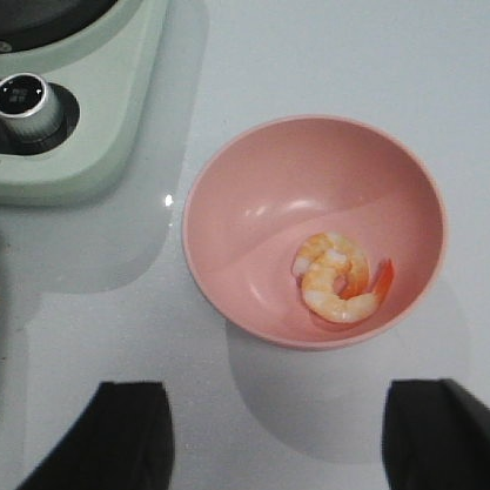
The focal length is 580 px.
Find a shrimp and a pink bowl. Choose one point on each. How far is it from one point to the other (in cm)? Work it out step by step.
Shrimp: pixel (339, 277), depth: about 33.3 cm
Pink bowl: pixel (243, 187), depth: about 33.9 cm
Gap in the image plane: about 7.6 cm
Depth gap = 33.9 - 33.3 = 0.6 cm
Distance = sqrt(gap in the image plane^2 + depth gap^2) = sqrt(7.6^2 + 0.6^2) = 7.6 cm
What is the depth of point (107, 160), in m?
0.329
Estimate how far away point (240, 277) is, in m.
0.337
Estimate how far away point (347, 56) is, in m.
0.422
